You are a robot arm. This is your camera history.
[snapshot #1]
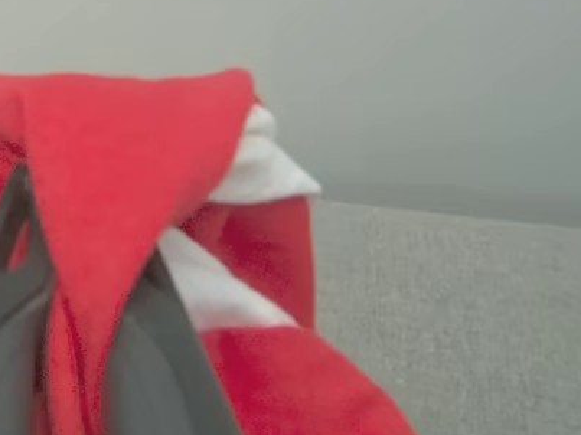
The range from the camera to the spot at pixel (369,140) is 64.3 cm.
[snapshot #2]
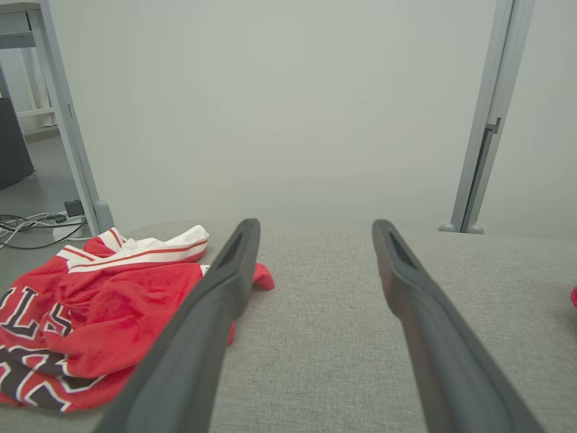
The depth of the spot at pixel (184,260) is 36.0 cm.
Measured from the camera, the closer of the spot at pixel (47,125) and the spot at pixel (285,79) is the spot at pixel (285,79).
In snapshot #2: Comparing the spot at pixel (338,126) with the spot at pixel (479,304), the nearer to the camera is the spot at pixel (479,304).
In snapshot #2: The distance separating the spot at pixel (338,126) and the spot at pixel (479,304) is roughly 49.4 cm.
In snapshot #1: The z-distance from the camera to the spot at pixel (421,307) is 31.0 cm.
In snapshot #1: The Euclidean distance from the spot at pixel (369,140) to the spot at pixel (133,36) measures 22.2 cm.
